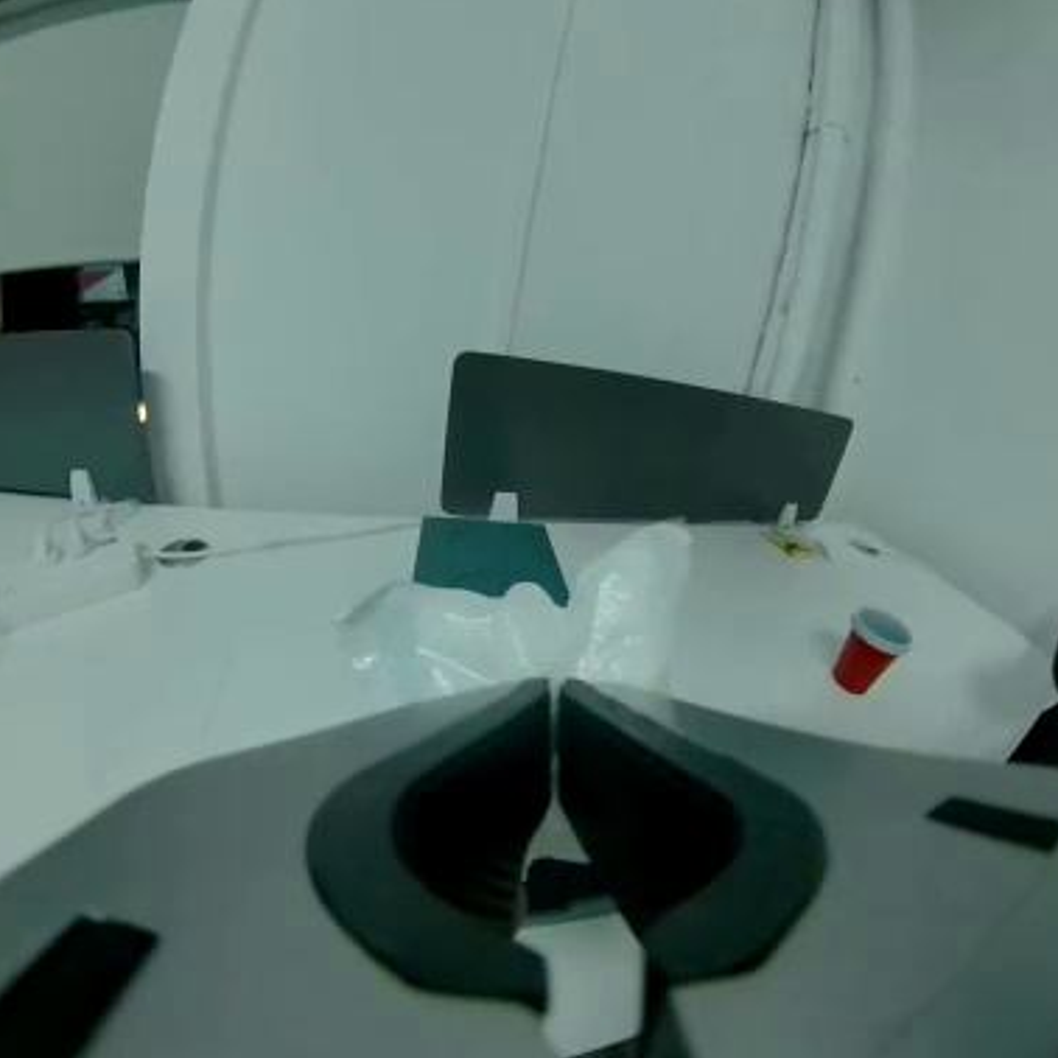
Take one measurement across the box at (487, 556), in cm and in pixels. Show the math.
Real span ~ 15.1 cm
Edge pixels: (418, 548), (560, 566)
Span in the image = sqrt((560 - 418)**2 + (566 - 548)**2) = 143 px
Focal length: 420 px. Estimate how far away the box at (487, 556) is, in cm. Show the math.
Depth = focal length * real span / span in the image = 420 * 15.1 / 143 = 44.3 cm
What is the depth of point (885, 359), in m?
0.870
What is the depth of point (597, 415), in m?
0.610
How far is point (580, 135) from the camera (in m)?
0.547
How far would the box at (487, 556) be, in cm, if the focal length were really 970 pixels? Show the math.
Depth = focal length * real span / span in the image = 970 * 15.1 / 143 = 102.4 cm
